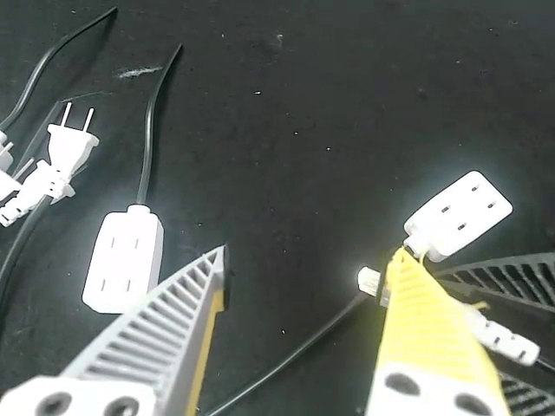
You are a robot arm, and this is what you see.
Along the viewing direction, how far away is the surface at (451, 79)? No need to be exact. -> The surface at (451, 79) sits about 28cm away.
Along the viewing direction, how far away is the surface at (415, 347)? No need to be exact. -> The surface at (415, 347) sits about 8cm away.
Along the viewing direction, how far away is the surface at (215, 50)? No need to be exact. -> The surface at (215, 50) sits about 29cm away.
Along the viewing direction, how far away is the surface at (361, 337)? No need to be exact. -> The surface at (361, 337) sits about 20cm away.
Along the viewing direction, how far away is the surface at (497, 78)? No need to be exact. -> The surface at (497, 78) sits about 28cm away.
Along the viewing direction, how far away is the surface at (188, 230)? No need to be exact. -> The surface at (188, 230) sits about 22cm away.
